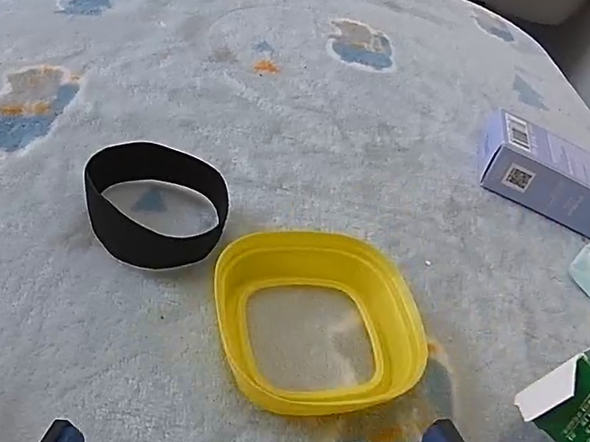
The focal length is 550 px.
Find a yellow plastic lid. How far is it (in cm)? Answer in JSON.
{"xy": [256, 261], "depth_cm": 20.5}
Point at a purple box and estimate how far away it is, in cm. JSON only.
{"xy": [576, 189], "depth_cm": 26.5}
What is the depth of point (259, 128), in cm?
27.7
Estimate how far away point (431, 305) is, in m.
0.223
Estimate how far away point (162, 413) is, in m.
0.171
